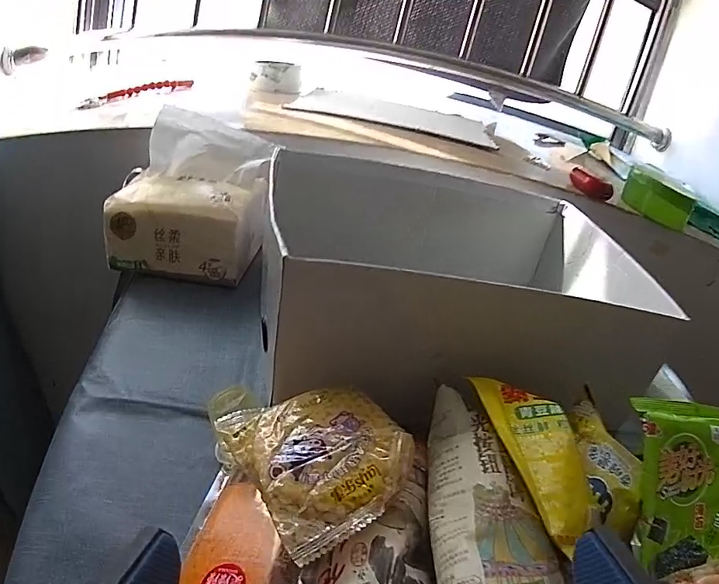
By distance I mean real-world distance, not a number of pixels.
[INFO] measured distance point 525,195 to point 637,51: 30.2 inches
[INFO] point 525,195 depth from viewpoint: 17.4 inches
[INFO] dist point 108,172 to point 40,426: 16.4 inches
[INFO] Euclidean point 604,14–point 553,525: 38.1 inches
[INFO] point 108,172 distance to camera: 18.0 inches
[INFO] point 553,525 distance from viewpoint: 7.3 inches
